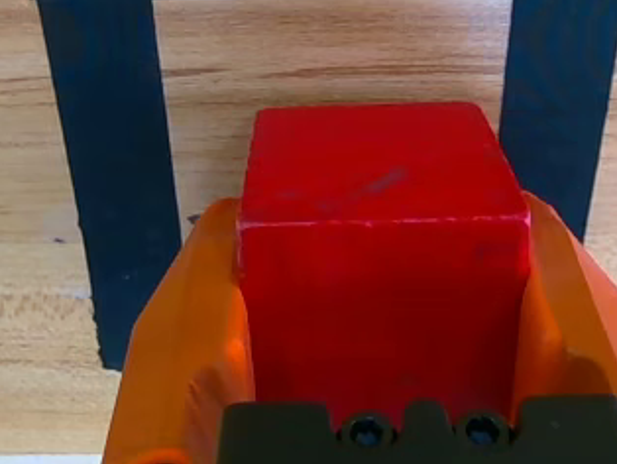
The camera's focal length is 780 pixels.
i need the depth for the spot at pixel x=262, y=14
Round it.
Approximately 13 cm.
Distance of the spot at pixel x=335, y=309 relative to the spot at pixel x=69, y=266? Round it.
Approximately 7 cm.
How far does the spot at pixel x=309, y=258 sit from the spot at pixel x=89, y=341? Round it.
Approximately 8 cm.
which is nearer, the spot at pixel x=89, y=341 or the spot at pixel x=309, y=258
The spot at pixel x=309, y=258.
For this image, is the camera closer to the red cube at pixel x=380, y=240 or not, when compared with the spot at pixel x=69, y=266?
Yes.
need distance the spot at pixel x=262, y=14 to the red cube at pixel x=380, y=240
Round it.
Approximately 5 cm.
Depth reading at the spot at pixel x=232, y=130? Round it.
Approximately 14 cm.
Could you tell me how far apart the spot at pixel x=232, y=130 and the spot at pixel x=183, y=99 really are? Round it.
Approximately 1 cm.
